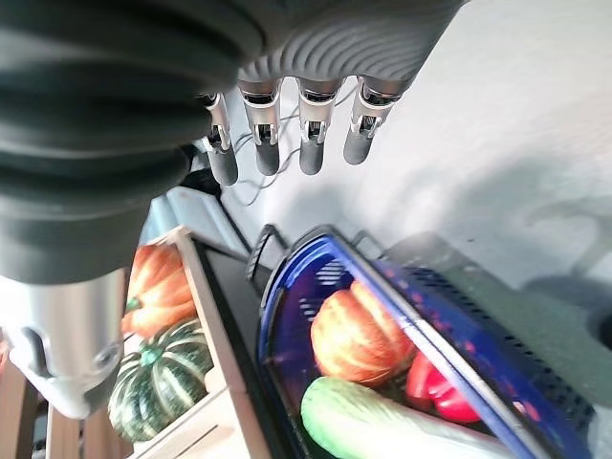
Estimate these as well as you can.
- distance from camera to the point at x=152, y=360, in mm? Number only.
= 583
- Of the point at x=98, y=247 and the point at x=467, y=260, which has the smaller depth?
= point at x=98, y=247
- Calculate the distance from the point at x=380, y=419 to the point at x=533, y=79. Measure in mm. Number only.
= 680
